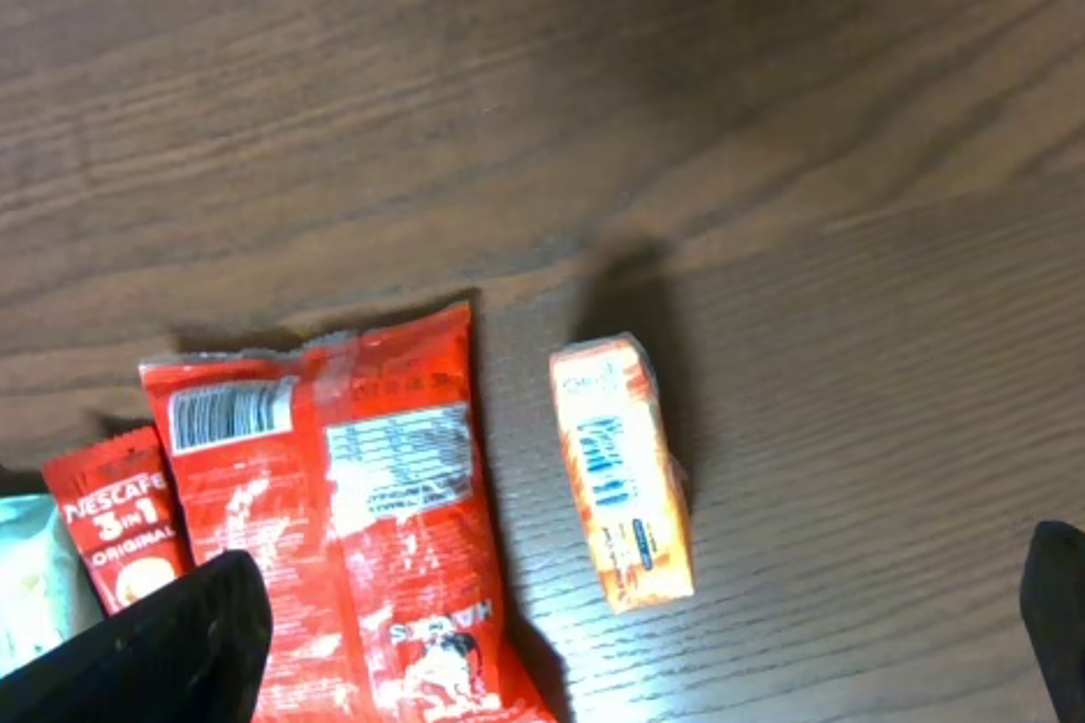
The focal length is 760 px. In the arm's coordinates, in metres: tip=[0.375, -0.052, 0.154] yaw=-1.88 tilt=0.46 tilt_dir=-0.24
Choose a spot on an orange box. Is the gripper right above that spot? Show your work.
Orange box: at (615, 448)
Where the gripper would land: (642, 467)
Offset right in the picture ~ -0.007 m
Offset up in the picture ~ 0.005 m
Picture right, in the arm's axes = (cos(yaw), sin(yaw)) = (cos(-1.88), sin(-1.88)) = (-0.304, -0.953)
Picture up, in the arm's axes = (-sin(yaw), cos(yaw)) = (0.953, -0.304)
Move = offset right * picture right + offset up * picture up = -0.007 * (-0.304, -0.953) + 0.005 * (0.953, -0.304) = (0.007, 0.005) m
Goal = tip + move = (0.375, -0.052) + (0.007, 0.005) = (0.382, -0.047) m
Distance to move = sqrt(0.007**2 + 0.005**2) = 0.009 m
Lined up (within 0.02 m)? 0.009 < 0.02, so yes
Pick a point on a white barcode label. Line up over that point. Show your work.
White barcode label: at (223, 413)
Where the gripper would land: (642, 467)
Offset right in the picture ~ -0.132 m
Offset up in the picture ~ 0.012 m
Picture right, in the arm's axes = (cos(yaw), sin(yaw)) = (cos(-1.88), sin(-1.88)) = (-0.304, -0.953)
Picture up, in the arm's axes = (-sin(yaw), cos(yaw)) = (0.953, -0.304)
Move = offset right * picture right + offset up * picture up = -0.132 * (-0.304, -0.953) + 0.012 * (0.953, -0.304) = (0.052, 0.122) m
Goal = tip + move = (0.375, -0.052) + (0.052, 0.122) = (0.427, 0.070) m
Distance to move = sqrt(0.052**2 + 0.122**2) = 0.133 m
Lined up already (within 0.02 m)? 0.133 >= 0.02, so no
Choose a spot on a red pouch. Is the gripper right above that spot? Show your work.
Red pouch: at (105, 480)
Where the gripper would land: (642, 467)
Offset right in the picture ~ -0.174 m
Offset up in the picture ~ -0.010 m
Picture right, in the arm's axes = (cos(yaw), sin(yaw)) = (cos(-1.88), sin(-1.88)) = (-0.304, -0.953)
Picture up, in the arm's axes = (-sin(yaw), cos(yaw)) = (0.953, -0.304)
Move = offset right * picture right + offset up * picture up = -0.174 * (-0.304, -0.953) + (-0.010) * (0.953, -0.304) = (0.043, 0.169) m
Goal = tip + move = (0.375, -0.052) + (0.043, 0.169) = (0.418, 0.117) m
Distance to move = sqrt(0.043**2 + 0.169**2) = 0.174 m
Lined up (within 0.02 m)? 0.174 >= 0.02, so no
